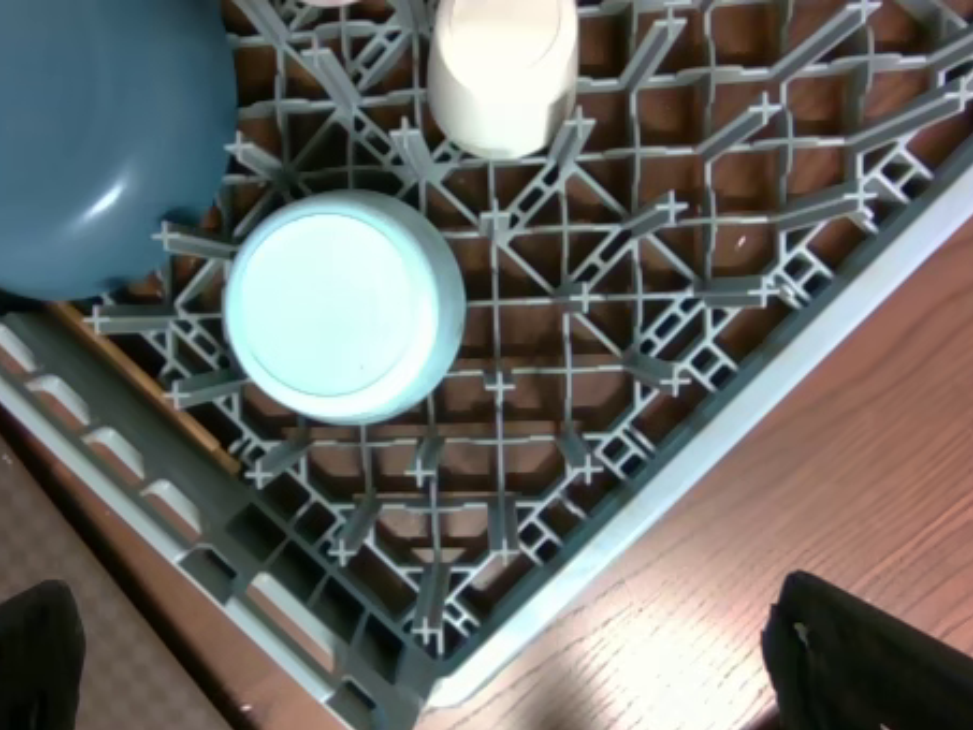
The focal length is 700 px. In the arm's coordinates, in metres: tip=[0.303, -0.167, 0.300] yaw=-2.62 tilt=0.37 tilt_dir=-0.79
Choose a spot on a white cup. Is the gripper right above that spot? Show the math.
White cup: pixel (501, 63)
Going straight down, the gripper lands at: (468, 407)
Offset right in the picture ≈ 0.014 m
Offset up in the picture ≈ 0.152 m
Picture right, in the arm's axes = (cos(yaw), sin(yaw)) = (cos(-2.62), sin(-2.62)) = (-0.867, -0.498)
Picture up, in the arm's axes = (-sin(yaw), cos(yaw)) = (0.498, -0.867)
Move = offset right × picture right + offset up × picture up = 0.014 × (-0.867, -0.498) + 0.152 × (0.498, -0.867) = (0.064, -0.139) m
Goal = tip + move = (0.303, -0.167) + (0.064, -0.139) = (0.367, -0.306) m
Length of the move = √(0.064² + (-0.139)²) = 0.153 m
Lined up (within 0.02 m)? 0.153 ≥ 0.02, so no
